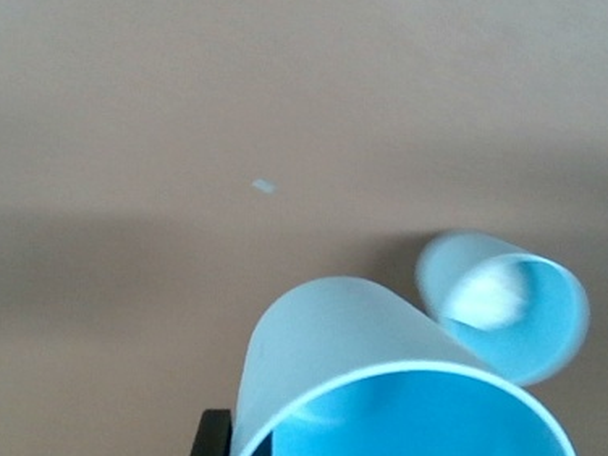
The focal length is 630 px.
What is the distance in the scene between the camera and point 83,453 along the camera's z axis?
1.396ft

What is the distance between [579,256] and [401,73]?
17.3cm

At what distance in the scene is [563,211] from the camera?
413 millimetres

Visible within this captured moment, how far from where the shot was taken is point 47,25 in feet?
1.141

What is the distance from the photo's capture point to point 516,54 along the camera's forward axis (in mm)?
382

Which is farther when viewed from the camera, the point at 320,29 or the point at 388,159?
the point at 388,159

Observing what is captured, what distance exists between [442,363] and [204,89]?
281 millimetres

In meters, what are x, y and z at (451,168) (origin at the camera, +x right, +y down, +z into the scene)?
(0.092, -0.037, 0.397)

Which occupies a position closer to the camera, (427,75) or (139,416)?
(427,75)

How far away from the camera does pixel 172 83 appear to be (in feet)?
1.196

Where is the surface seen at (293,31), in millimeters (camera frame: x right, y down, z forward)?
(-6, -114, 364)

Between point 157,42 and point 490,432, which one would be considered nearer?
point 490,432

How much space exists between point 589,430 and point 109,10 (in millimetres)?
433

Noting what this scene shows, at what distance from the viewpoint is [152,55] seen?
35.9 cm

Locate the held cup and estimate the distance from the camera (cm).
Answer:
[432, 447], 18.8 cm

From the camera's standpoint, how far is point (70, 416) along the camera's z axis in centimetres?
41.7

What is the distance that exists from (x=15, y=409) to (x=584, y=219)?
39.9 cm

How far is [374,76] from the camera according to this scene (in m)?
0.376
